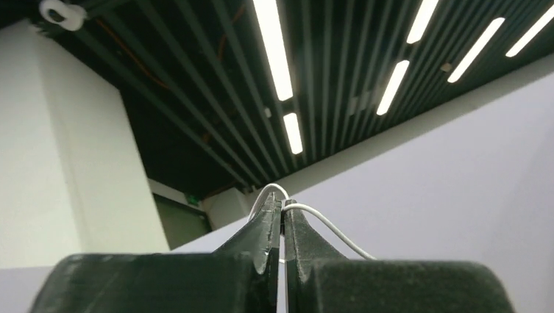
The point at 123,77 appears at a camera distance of 70.9 inches.
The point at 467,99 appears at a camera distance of 164.4 inches.
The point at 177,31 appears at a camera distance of 68.1 inches.
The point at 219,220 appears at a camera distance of 157.1 inches.
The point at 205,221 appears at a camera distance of 156.9 inches.
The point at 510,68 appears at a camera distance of 158.6 inches.
